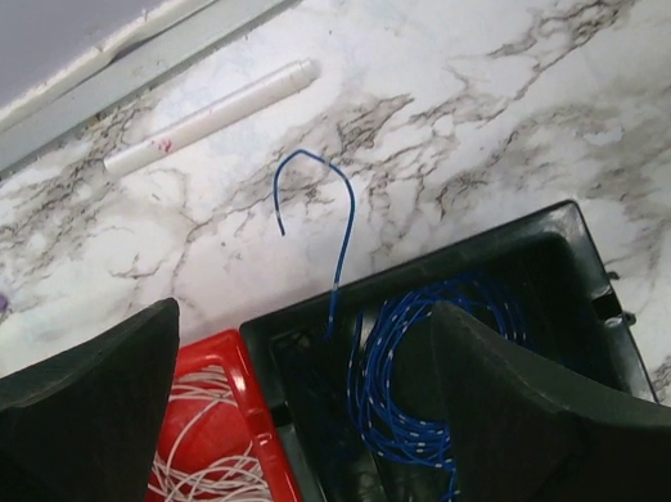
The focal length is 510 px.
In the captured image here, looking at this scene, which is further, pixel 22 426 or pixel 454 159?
pixel 454 159

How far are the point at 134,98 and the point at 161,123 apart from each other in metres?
0.024

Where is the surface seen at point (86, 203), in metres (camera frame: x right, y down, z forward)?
(-0.140, -0.027, 0.280)

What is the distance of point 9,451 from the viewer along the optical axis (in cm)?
6.8

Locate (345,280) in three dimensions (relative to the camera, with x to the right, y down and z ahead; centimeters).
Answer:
(0.5, 1.5, 25.0)

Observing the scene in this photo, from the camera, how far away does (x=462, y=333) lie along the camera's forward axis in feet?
0.380

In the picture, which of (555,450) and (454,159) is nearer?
(555,450)

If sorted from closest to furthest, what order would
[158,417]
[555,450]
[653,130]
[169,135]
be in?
[555,450] < [158,417] < [653,130] < [169,135]

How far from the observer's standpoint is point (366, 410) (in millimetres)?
233

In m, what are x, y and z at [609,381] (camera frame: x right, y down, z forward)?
(0.087, 0.042, 0.160)

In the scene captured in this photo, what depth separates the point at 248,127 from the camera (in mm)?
261

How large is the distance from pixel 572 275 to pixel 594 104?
0.110m

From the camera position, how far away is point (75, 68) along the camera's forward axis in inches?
11.29

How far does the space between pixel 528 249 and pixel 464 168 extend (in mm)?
86

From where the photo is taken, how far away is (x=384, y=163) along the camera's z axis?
0.809ft

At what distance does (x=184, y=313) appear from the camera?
0.880 ft

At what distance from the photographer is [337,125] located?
0.251 meters

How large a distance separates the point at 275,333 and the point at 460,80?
5.92 inches

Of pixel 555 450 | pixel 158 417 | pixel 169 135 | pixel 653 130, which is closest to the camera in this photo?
pixel 555 450

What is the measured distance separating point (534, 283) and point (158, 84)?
0.717 ft

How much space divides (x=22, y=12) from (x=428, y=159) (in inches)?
8.22

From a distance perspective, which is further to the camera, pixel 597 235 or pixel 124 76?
pixel 124 76

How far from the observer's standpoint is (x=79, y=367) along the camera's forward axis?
9.2 cm
